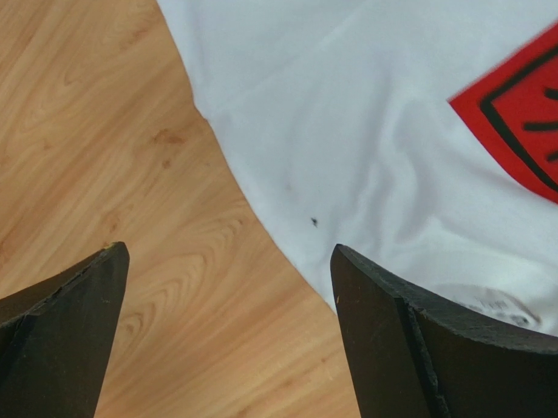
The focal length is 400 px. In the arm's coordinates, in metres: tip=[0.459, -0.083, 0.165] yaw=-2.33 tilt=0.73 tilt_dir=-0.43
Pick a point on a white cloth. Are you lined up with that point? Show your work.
White cloth: at (330, 63)
Spot straight below the gripper: (288, 193)
Error right in the image: about 0.026 m
Error up in the image: about 0.091 m
Image right, in the arm's axes = (cos(yaw), sin(yaw)) = (cos(-2.33), sin(-2.33)) = (-0.688, -0.725)
Image up, in the arm's axes = (-sin(yaw), cos(yaw)) = (0.725, -0.688)
Move = error right * image right + error up * image up = 0.026 * (-0.688, -0.725) + 0.091 * (0.725, -0.688) = (0.048, -0.081) m
New position = tip + move = (0.459, -0.083) + (0.048, -0.081) = (0.507, -0.164) m
Distance to move = sqrt(0.048^2 + (-0.081)^2) = 0.094 m
Lined up (within 0.02 m)? 0.094 >= 0.02, so no
